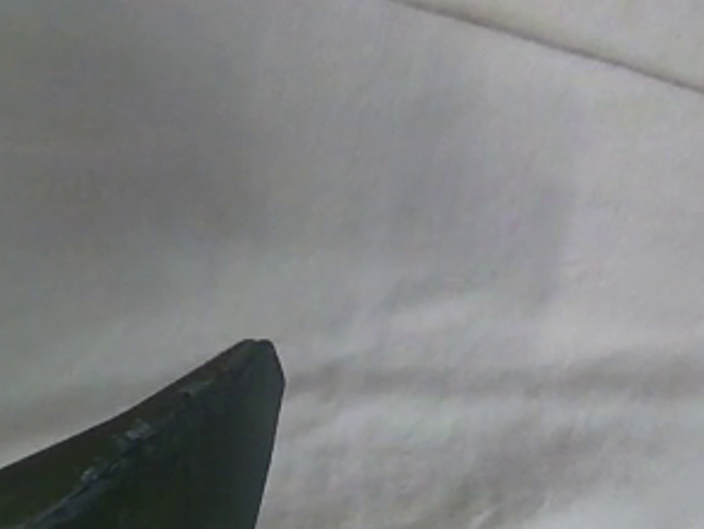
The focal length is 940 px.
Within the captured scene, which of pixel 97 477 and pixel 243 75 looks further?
pixel 243 75

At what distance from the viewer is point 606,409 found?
21.0cm

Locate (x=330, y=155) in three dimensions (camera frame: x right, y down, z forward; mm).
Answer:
(-4, -21, 181)

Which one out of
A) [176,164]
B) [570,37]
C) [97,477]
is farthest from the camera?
[570,37]

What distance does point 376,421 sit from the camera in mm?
191

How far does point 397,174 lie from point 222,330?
0.147ft

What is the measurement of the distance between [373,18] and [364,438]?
83mm

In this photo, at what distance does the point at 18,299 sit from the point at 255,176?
1.76 inches

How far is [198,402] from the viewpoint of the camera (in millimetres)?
117

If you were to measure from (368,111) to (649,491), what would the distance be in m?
0.114

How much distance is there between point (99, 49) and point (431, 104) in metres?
0.061

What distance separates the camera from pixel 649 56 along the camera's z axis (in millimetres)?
203

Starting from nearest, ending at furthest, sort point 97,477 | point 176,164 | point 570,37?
point 97,477
point 176,164
point 570,37

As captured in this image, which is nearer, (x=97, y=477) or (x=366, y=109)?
(x=97, y=477)

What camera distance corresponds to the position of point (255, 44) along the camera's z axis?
17.3cm

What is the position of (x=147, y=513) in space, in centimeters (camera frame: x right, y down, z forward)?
(-2.1, 2.5, 10.2)

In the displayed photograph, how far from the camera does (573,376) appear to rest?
0.206m

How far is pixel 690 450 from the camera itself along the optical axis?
0.724 ft

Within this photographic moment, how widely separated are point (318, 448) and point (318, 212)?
0.152 feet

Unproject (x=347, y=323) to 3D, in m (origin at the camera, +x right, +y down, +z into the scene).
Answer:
(0.000, 0.011, 0.186)

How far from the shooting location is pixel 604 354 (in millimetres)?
208

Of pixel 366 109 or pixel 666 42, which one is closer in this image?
pixel 366 109

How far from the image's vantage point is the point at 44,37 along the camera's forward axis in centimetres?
16.3
